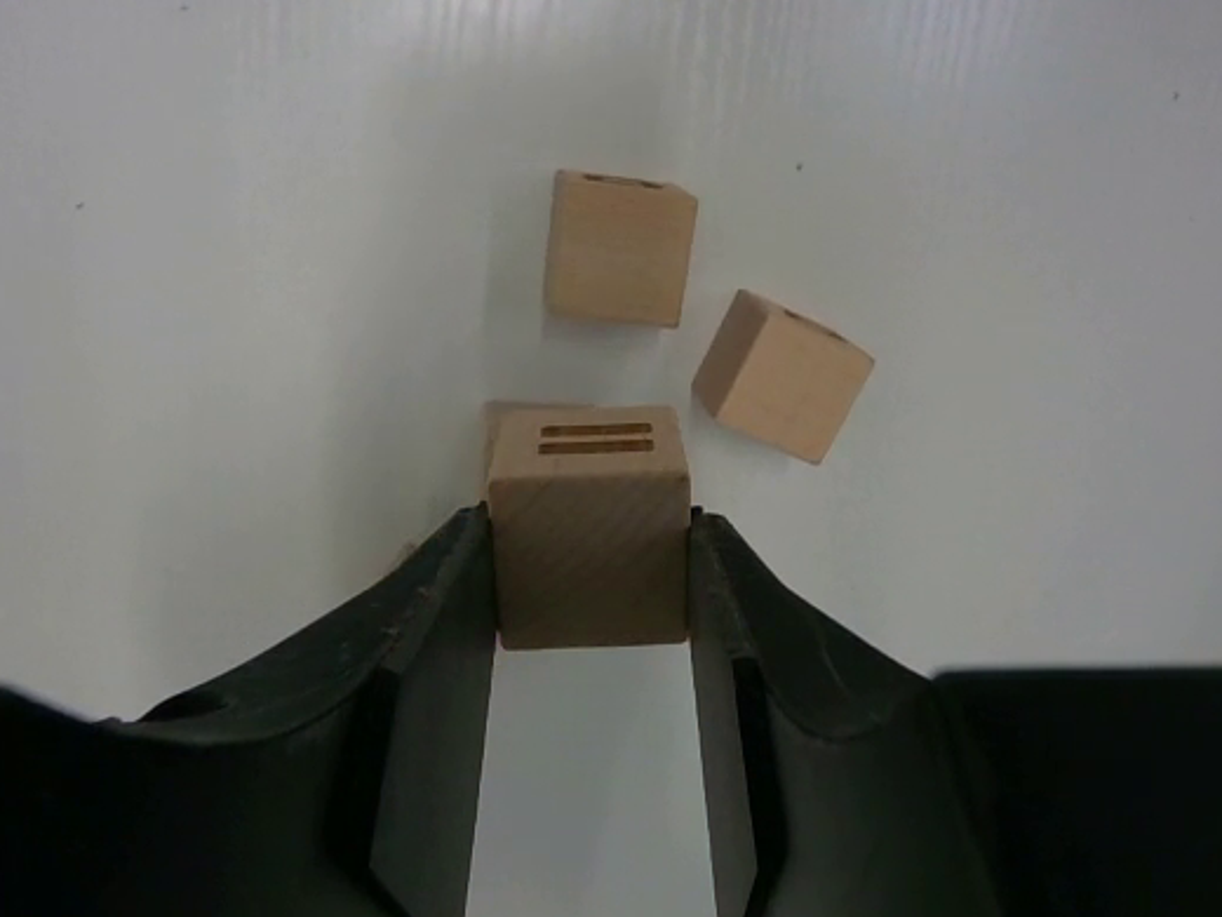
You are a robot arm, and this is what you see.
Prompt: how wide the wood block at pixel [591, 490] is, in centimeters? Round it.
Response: 3

